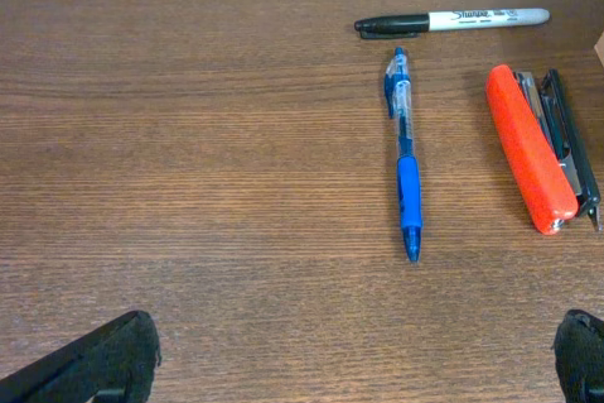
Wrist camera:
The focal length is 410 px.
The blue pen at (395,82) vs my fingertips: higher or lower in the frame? higher
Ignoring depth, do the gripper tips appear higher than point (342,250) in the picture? no
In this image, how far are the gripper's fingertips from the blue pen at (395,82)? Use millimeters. ~186mm
